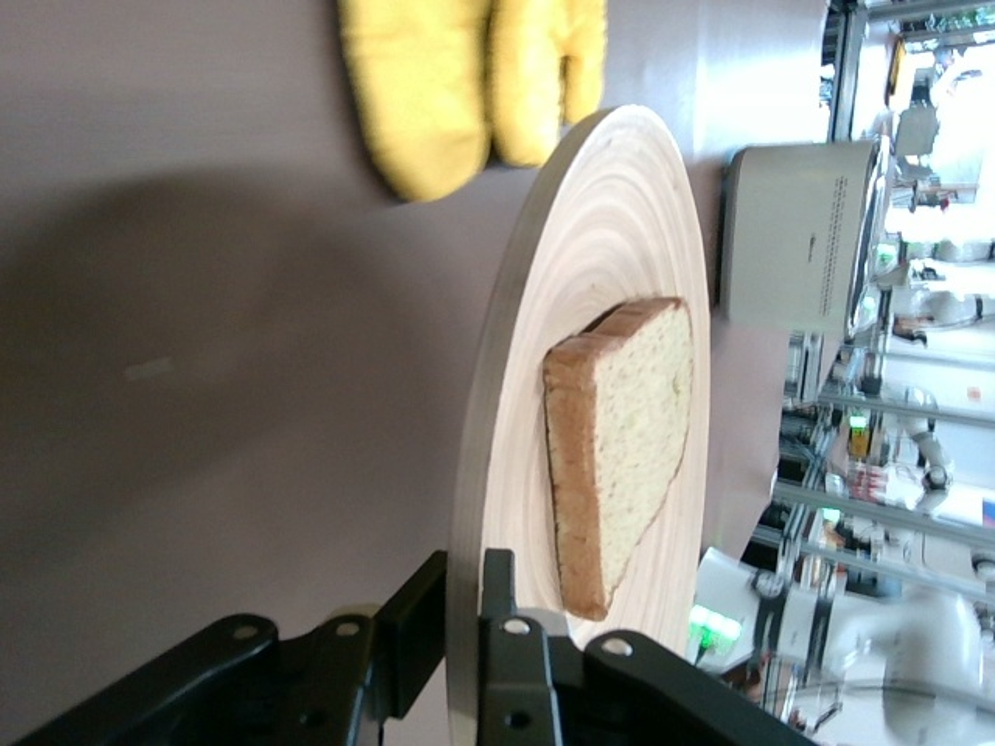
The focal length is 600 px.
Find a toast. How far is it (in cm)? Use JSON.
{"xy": [638, 418], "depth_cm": 25.3}
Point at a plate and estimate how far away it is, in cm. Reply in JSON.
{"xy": [576, 250], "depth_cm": 21.6}
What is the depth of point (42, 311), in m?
0.199
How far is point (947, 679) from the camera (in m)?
0.779
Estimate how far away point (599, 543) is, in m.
0.233
